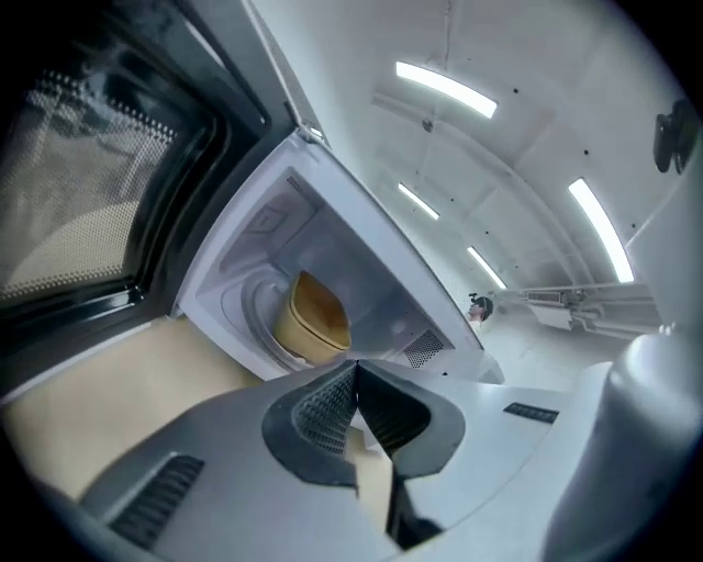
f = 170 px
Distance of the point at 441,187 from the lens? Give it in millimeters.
3124 millimeters or so.
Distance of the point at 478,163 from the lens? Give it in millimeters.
1851 millimeters or so.
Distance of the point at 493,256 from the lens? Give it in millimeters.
3386 millimeters or so.
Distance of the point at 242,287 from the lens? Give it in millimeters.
227 millimeters or so.
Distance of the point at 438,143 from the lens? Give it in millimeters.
2221 millimeters or so.
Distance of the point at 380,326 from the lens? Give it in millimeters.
356 millimeters or so.
